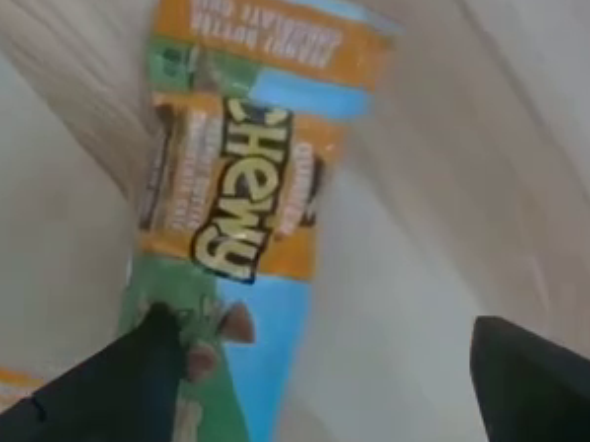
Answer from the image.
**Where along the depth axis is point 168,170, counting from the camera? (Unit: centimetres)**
Approx. 10.4 cm.

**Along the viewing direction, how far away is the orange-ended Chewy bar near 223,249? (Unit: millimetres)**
Approx. 106 mm.

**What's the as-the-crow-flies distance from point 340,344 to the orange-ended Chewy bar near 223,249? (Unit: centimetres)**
Approx. 4.0 cm.

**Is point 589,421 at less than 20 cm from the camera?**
Yes.

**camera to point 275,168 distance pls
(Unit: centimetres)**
Approx. 10.6 cm.

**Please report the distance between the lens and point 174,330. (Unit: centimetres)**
Approx. 10.2 cm.

